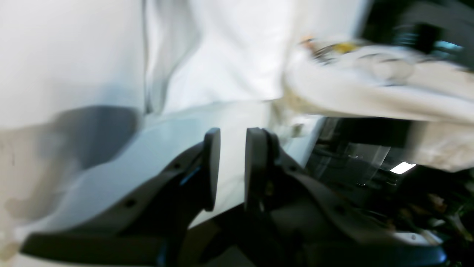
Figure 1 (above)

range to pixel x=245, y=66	24 cm.
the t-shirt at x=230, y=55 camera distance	22 cm.
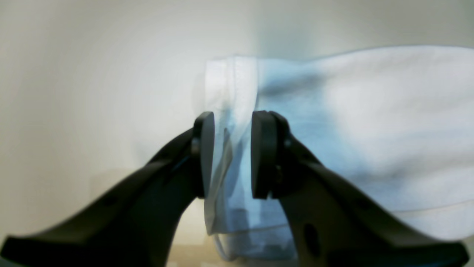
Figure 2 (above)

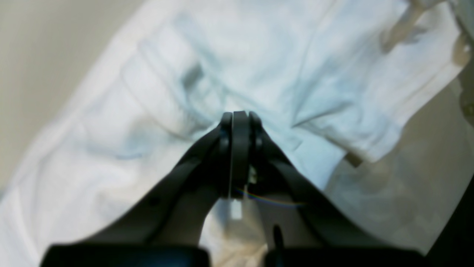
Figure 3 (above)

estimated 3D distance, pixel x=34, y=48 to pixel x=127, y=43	6 cm.
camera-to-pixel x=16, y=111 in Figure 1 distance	10 cm.
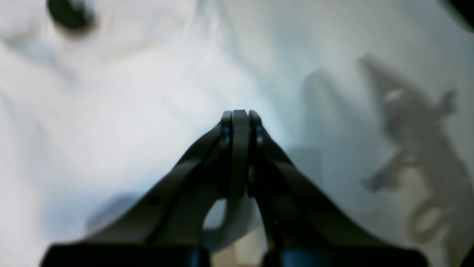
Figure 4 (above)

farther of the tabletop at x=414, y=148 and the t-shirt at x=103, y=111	The tabletop.
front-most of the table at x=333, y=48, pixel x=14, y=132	Pixel x=14, y=132.
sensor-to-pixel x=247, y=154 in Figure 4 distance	10 cm.
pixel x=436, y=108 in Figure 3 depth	18 cm.
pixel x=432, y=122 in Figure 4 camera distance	21 cm.
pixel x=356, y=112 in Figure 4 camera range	19 cm.
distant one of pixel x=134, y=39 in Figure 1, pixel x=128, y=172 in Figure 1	Pixel x=128, y=172 in Figure 1.
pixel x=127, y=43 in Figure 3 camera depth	14 cm.
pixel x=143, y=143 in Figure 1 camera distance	18 cm.
